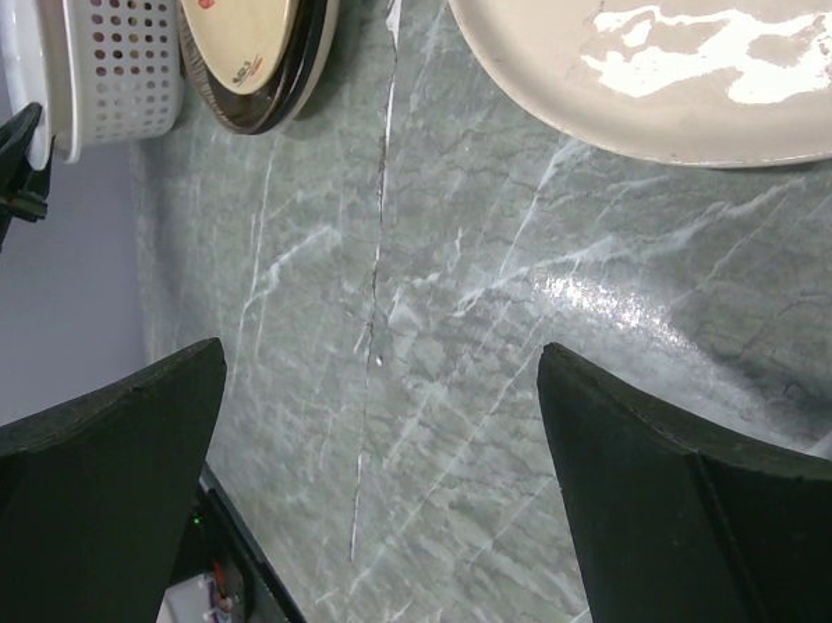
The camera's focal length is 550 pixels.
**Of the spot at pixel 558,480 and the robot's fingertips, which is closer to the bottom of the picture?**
The spot at pixel 558,480.

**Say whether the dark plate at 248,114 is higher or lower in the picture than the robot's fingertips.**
Higher.

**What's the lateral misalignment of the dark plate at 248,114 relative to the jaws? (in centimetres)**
Left by 7.5cm.

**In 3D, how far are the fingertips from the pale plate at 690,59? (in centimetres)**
Around 11.0cm.

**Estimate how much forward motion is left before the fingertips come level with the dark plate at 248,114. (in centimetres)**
Around 17.4cm.

